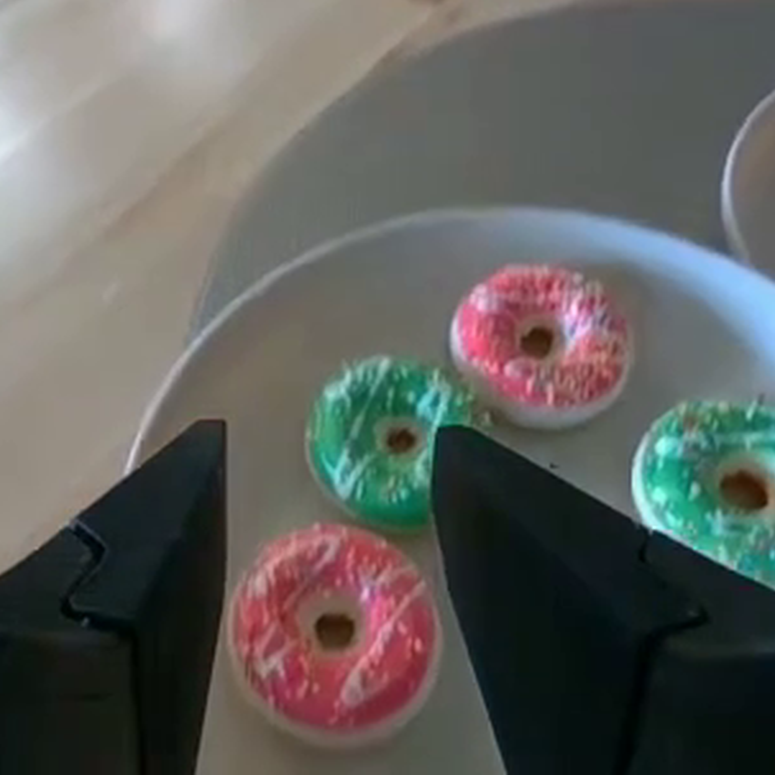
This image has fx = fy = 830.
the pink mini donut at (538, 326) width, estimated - 4.8 centimeters.
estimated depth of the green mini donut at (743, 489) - 21.2 centimeters.
